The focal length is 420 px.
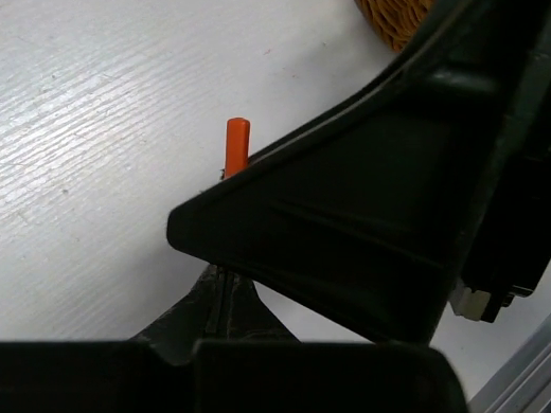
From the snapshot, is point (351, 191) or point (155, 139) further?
point (155, 139)

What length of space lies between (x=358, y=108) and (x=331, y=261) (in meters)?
0.041

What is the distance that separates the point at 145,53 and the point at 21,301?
14.6 cm

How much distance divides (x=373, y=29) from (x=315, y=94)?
6.2cm

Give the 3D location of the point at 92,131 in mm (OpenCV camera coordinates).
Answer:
(-96, -39, 214)

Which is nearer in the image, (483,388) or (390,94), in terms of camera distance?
(390,94)

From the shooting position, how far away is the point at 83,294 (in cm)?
21.2

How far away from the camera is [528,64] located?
0.084m

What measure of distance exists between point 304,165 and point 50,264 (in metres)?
0.161

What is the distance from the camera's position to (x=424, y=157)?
0.338 feet

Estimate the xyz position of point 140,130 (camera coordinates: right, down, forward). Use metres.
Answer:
(-0.074, -0.041, 0.225)

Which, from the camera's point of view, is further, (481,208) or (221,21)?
(221,21)

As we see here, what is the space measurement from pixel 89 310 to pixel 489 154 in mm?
201

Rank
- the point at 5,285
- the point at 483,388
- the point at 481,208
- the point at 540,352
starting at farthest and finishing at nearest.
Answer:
the point at 540,352 → the point at 483,388 → the point at 5,285 → the point at 481,208

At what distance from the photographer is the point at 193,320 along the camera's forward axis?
0.089 meters

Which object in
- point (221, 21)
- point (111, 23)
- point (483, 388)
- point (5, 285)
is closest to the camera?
point (5, 285)

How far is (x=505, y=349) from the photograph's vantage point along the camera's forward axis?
34.3 centimetres

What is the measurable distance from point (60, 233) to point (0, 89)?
0.077 metres

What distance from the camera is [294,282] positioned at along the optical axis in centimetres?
12.0

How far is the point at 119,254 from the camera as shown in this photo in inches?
8.65

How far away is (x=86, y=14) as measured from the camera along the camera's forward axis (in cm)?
21.3

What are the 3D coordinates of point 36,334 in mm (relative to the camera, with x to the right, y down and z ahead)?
(-123, 66, 202)

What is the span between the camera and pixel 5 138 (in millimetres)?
197
